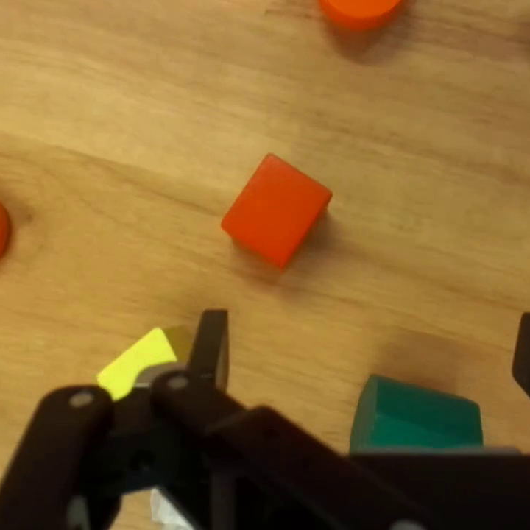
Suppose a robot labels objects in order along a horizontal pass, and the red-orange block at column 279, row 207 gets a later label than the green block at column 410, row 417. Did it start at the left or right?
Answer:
Right
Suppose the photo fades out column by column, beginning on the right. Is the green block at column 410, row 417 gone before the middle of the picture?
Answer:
Yes
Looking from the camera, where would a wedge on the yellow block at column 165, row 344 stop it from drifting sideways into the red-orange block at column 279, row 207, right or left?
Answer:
Right
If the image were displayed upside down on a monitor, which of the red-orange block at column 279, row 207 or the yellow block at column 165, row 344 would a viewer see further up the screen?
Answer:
The yellow block
